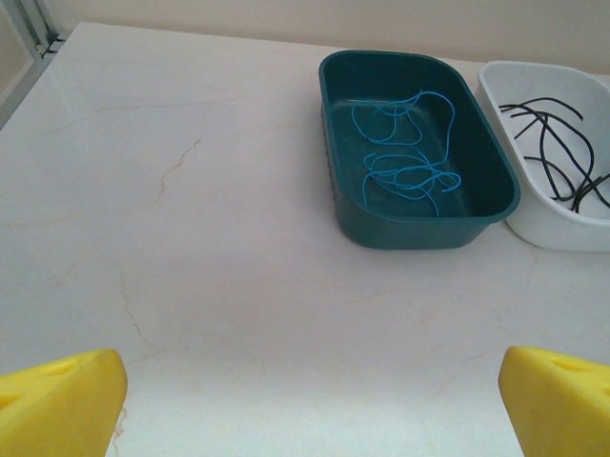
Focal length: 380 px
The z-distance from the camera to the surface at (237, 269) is 32.2 cm.
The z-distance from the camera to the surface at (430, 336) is 30.4 cm.
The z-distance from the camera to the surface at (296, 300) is 31.2 cm.
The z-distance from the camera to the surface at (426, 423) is 26.6 cm.
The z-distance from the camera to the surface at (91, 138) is 39.4 cm.
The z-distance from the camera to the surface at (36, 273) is 30.1 cm.
